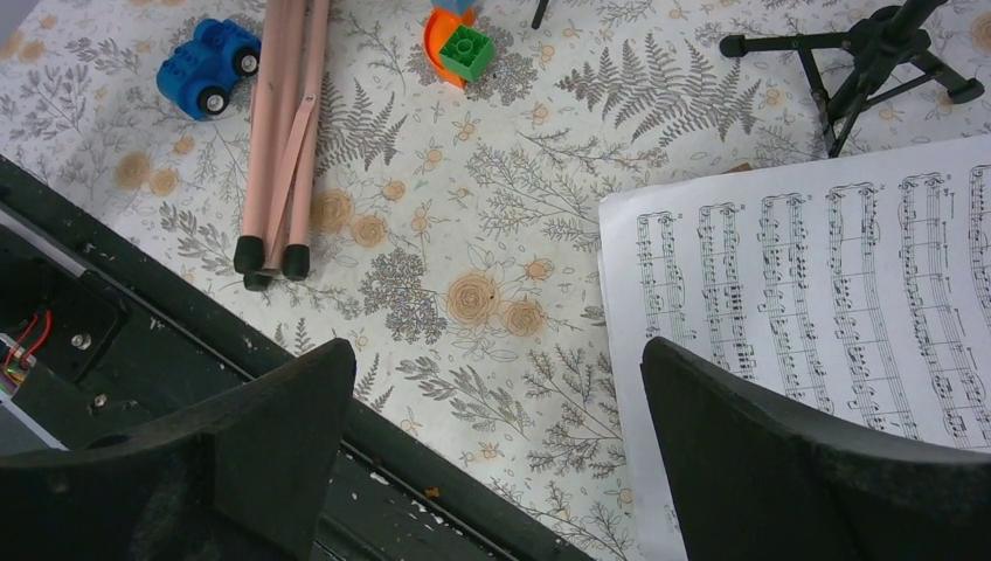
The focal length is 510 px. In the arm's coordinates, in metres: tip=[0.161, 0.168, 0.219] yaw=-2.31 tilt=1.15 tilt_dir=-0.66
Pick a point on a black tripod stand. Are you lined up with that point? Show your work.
Black tripod stand: at (886, 41)
Where the gripper would land if lowered straight down: (556, 392)
Gap right in the picture ≈ 0.201 m
Gap up in the picture ≈ 0.185 m
Picture right, in the arm's axes = (cos(yaw), sin(yaw)) = (cos(-2.31), sin(-2.31)) = (-0.674, -0.739)
Picture up, in the arm's axes = (-sin(yaw), cos(yaw)) = (0.739, -0.674)
Move = gap right × picture right + gap up × picture up = 0.201 × (-0.674, -0.739) + 0.185 × (0.739, -0.674) = (0.001, -0.273) m
New position = tip + move = (0.161, 0.168) + (0.001, -0.273) = (0.162, -0.105) m
Length of the move = √(0.001² + (-0.273)²) = 0.273 m
Lined up (within 0.02 m)? 0.273 ≥ 0.02, so no
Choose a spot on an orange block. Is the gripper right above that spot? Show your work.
Orange block: at (442, 23)
Where the gripper would land if lowered straight down: (556, 392)
Gap right in the picture ≈ -0.085 m
Gap up in the picture ≈ 0.313 m
Picture right, in the arm's axes = (cos(yaw), sin(yaw)) = (cos(-2.31), sin(-2.31)) = (-0.674, -0.739)
Picture up, in the arm's axes = (-sin(yaw), cos(yaw)) = (0.739, -0.674)
Move = gap right × picture right + gap up × picture up = -0.085 × (-0.674, -0.739) + 0.313 × (0.739, -0.674) = (0.289, -0.148) m
New position = tip + move = (0.161, 0.168) + (0.289, -0.148) = (0.450, 0.020) m
Length of the move = √(0.289² + (-0.148)²) = 0.325 m
Lined up (within 0.02 m)? 0.325 ≥ 0.02, so no
